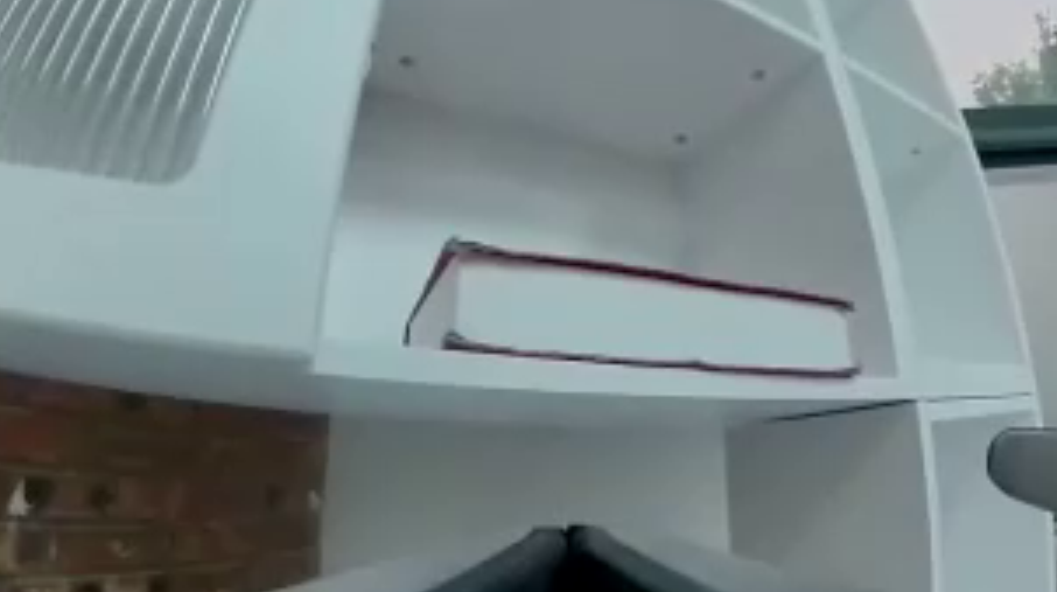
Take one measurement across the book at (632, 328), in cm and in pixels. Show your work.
Physical size ≈ 5.0 cm
Endpoints: (629, 362), (640, 268)
Size in pixels = √((640 − 629)² + (362 − 268)²) = 95 px
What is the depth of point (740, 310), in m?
0.31
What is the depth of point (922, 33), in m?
0.66
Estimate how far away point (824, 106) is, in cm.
46.6
